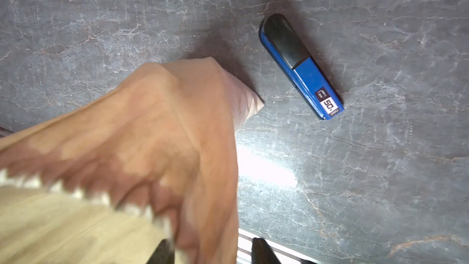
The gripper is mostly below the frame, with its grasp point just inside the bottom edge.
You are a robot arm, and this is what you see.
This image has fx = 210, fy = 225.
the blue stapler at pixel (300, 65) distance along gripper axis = 0.20 meters
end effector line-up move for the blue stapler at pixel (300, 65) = 0.11 meters to the right, 0.05 meters up
